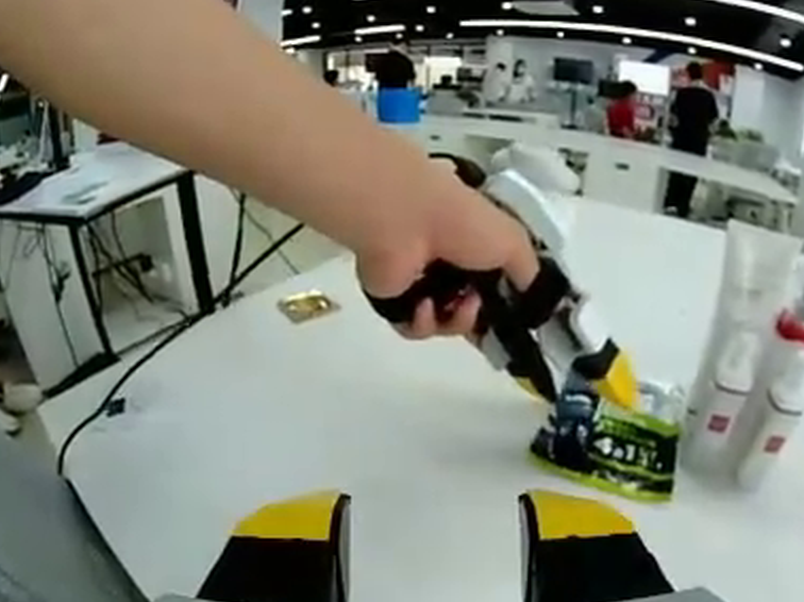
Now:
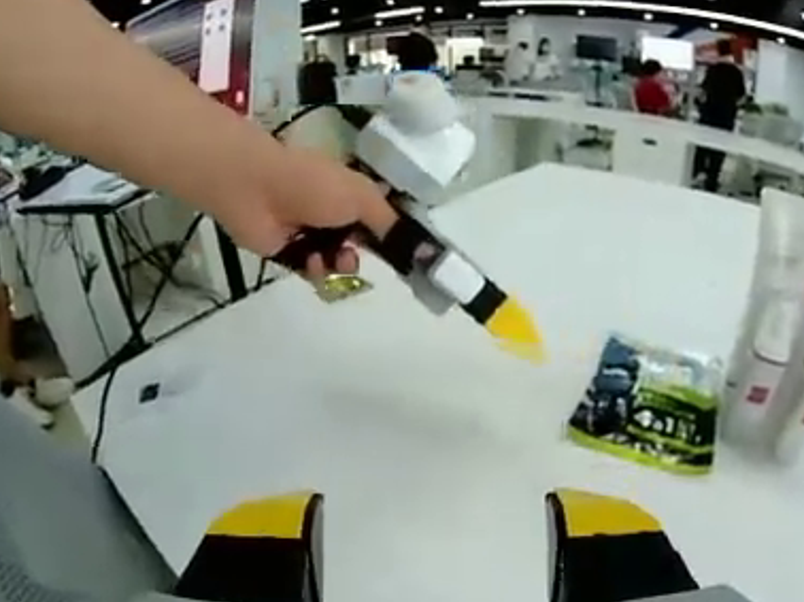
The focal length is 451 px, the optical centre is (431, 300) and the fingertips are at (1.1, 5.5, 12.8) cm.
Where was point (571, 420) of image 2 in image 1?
[531, 445]
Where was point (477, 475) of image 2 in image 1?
[439, 498]
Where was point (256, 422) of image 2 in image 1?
[224, 438]
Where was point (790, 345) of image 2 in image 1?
[751, 375]
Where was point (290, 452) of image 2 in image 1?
[259, 469]
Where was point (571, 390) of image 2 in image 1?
[531, 416]
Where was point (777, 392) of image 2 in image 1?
[738, 420]
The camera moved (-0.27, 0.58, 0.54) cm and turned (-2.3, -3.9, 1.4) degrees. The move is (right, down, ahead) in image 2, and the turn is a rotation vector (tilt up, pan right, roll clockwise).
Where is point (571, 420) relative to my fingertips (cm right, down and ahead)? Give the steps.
In image 1: (531, 445)
Lens distortion: small
With the camera's turn undone = (531, 445) rotated by (2.3, 3.9, -1.4) degrees = (566, 425)
Shift in x = 566 - 571 = -5 px, too small to triangulate
Depth by eye ~ 32.5 cm
Right of the camera ~ 10.7 cm
Down from the camera ~ 9.2 cm
Offset = (right, down, depth) - fingertips = (10.7, 9.2, 32.5) - (1.1, 5.5, 12.8) = (9.6, 3.7, 19.7) cm
Between the fingers? no
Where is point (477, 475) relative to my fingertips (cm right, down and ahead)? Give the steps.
In image 1: (439, 498)
Lens distortion: small
With the camera's turn undone = (439, 498) rotated by (2.3, 3.9, -1.4) degrees = (474, 477)
Shift in x = 474 - 477 = -3 px, too small to triangulate
Depth by eye ~ 28.9 cm
Right of the camera ~ 3.1 cm
Down from the camera ~ 11.9 cm
Offset = (right, down, depth) - fingertips = (3.1, 11.9, 28.9) - (1.1, 5.5, 12.8) = (2.0, 6.4, 16.1) cm
Between the fingers? no
